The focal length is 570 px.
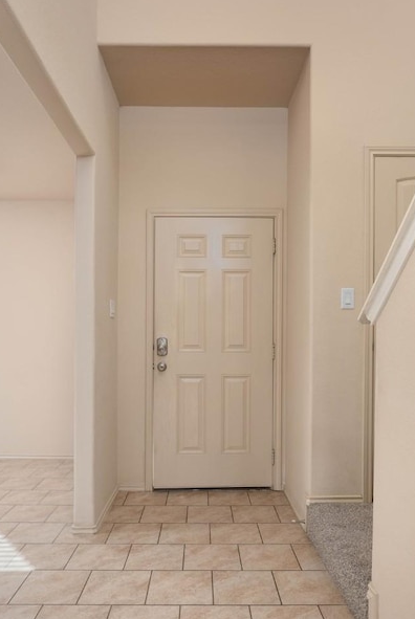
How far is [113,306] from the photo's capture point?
12.5 feet

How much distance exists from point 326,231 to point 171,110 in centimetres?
158

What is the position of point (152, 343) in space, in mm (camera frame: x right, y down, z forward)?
(-388, 240, 4013)

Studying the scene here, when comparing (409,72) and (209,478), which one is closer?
(409,72)

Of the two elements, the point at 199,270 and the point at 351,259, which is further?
the point at 199,270

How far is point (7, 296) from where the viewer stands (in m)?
5.33

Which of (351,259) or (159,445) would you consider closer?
(351,259)

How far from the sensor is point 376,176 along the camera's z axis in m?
3.24

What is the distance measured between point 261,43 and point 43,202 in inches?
111

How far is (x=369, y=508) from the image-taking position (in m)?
3.03

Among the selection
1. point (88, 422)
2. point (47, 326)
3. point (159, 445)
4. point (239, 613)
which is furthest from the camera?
point (47, 326)

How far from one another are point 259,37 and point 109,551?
2900 millimetres

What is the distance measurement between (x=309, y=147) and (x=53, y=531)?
2616 mm

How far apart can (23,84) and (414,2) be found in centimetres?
220

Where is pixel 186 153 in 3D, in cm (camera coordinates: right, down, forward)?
(-15, -109, 404)

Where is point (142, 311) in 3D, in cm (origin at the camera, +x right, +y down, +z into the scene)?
(-46, 2, 402)

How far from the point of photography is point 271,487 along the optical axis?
3998 millimetres

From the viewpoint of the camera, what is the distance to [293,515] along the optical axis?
3.43 metres

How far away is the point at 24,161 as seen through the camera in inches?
170

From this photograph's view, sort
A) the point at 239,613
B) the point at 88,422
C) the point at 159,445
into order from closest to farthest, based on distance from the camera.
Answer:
the point at 239,613
the point at 88,422
the point at 159,445

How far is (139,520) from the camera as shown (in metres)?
3.37

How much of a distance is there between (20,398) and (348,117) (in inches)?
149

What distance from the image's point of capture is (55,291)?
530 cm
